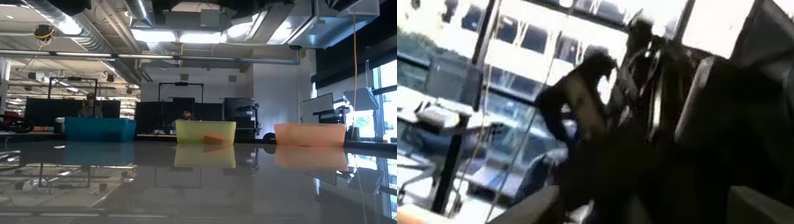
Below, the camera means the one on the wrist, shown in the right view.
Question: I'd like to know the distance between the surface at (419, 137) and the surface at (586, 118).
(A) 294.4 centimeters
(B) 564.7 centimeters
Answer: (A) 294.4 centimeters

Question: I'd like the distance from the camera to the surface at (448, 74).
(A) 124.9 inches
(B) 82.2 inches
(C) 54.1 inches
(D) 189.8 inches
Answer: (A) 124.9 inches

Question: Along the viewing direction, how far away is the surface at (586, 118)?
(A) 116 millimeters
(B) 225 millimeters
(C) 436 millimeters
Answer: (B) 225 millimeters

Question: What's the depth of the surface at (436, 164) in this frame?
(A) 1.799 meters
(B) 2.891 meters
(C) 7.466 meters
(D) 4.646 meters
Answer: (B) 2.891 meters

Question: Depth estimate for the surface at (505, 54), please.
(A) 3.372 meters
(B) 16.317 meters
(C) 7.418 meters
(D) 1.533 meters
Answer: (A) 3.372 meters

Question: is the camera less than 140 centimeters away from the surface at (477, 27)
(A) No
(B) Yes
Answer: (A) No

